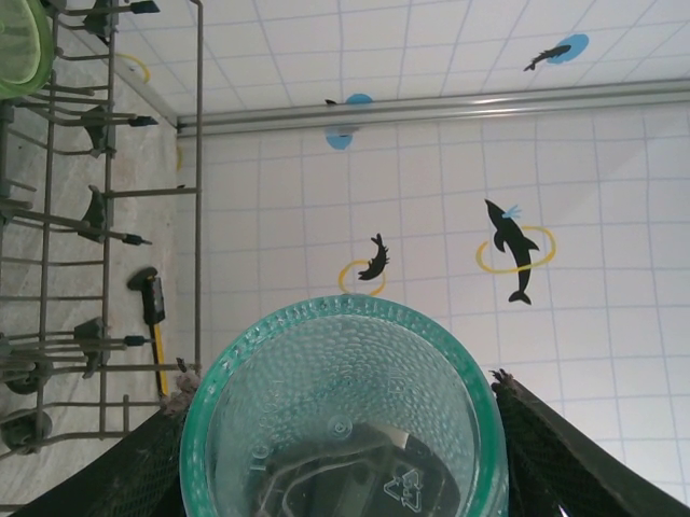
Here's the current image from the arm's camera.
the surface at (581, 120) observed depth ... 732 millimeters
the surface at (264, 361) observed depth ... 86 millimeters
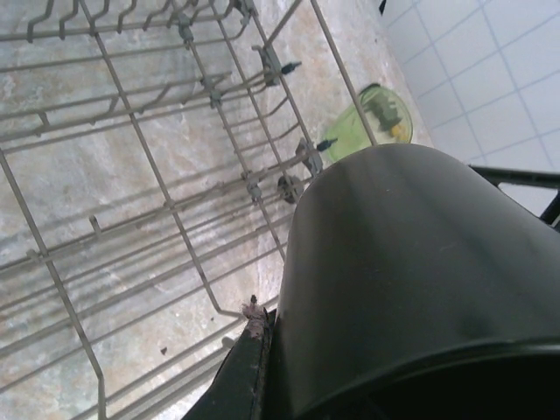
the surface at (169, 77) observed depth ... 382 millimeters
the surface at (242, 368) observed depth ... 63 millimeters
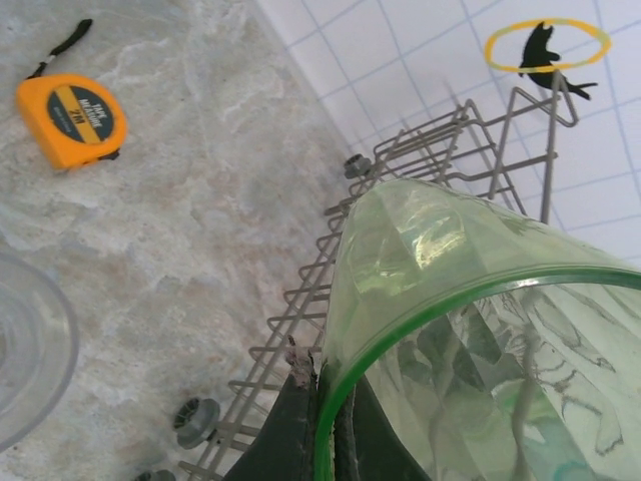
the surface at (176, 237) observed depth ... 318 millimeters
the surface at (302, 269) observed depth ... 413 millimeters
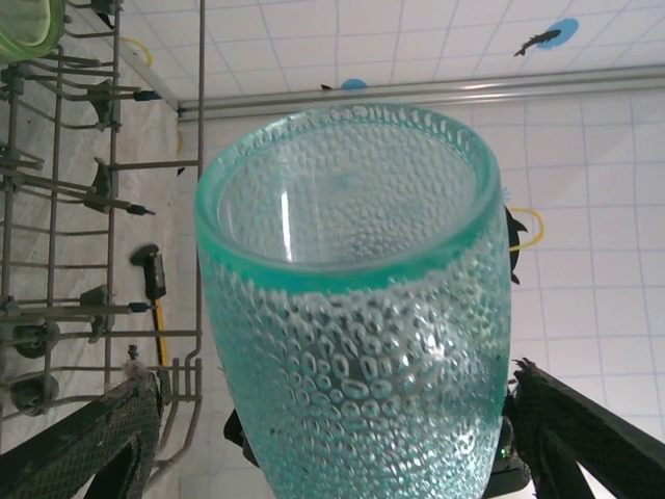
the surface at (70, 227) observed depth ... 415 millimeters
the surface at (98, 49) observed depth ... 478 millimeters
